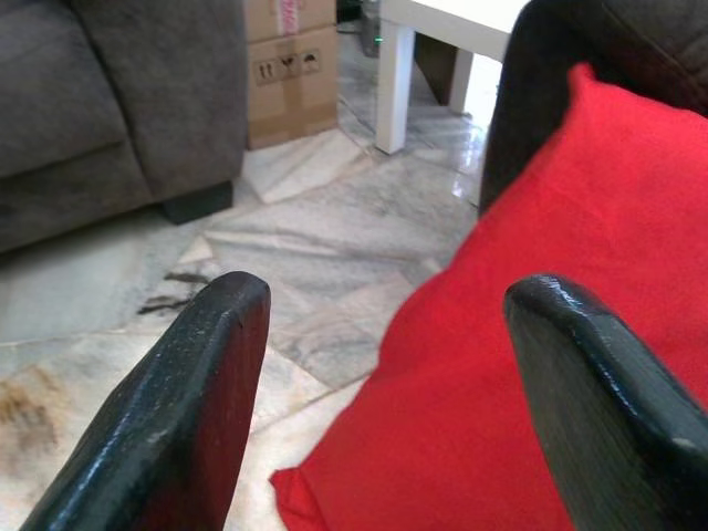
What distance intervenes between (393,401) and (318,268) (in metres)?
0.456

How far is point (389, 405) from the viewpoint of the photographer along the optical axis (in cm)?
40.1

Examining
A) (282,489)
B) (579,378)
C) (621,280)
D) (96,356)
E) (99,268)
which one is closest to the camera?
(579,378)

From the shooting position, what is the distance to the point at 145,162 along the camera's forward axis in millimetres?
754

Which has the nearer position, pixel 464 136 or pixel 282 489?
pixel 282 489

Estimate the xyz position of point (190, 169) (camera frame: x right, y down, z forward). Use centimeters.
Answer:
(-29.6, -17.4, 80.0)

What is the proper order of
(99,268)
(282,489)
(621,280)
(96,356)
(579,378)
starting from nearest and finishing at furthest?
(579,378), (621,280), (282,489), (96,356), (99,268)

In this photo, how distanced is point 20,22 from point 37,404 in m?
0.516

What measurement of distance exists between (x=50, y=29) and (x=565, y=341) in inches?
28.34

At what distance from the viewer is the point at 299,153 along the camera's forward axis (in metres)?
1.056

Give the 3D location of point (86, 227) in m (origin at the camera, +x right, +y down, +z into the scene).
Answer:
(-0.538, -0.079, 0.891)

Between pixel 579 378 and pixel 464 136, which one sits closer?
pixel 579 378

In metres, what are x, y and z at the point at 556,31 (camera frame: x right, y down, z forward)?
(0.176, -0.206, 0.387)

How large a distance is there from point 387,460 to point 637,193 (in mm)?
291

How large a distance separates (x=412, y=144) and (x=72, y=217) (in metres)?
0.732

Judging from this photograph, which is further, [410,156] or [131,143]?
[410,156]

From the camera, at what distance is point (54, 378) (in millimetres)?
681

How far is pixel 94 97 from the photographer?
0.631 meters

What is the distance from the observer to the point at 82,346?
72.1 centimetres

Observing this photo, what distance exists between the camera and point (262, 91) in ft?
3.186

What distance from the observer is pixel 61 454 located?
607 mm

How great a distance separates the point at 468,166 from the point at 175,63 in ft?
2.129

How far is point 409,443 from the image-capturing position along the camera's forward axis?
37.9cm
